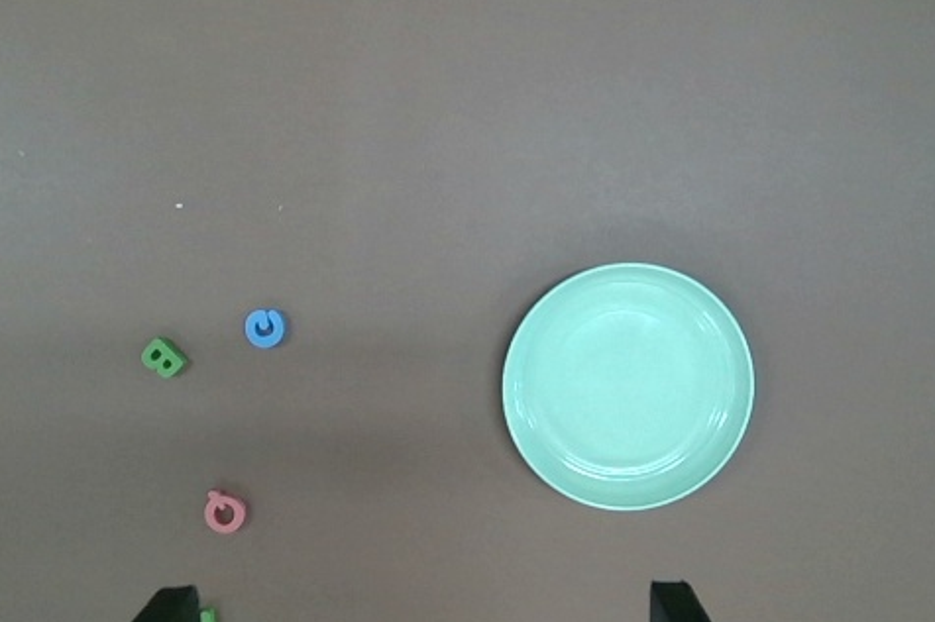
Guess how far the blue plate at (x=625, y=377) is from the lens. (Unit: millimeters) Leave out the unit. 615
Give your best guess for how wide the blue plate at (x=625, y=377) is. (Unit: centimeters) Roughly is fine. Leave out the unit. 20
